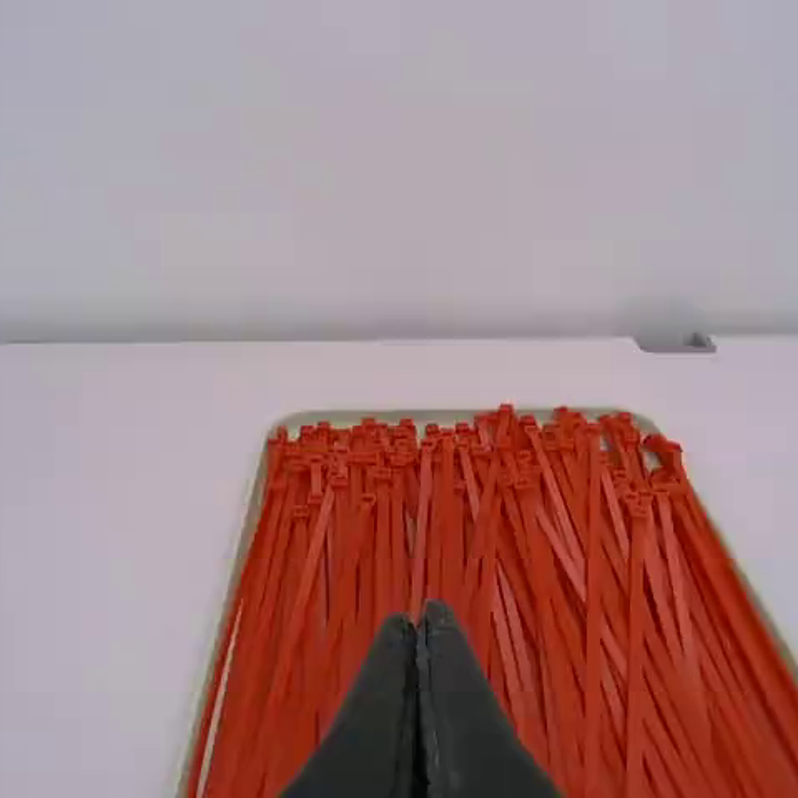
### Which way should I jog the tool to line it up with the tray at (265, 481), left or right?
left

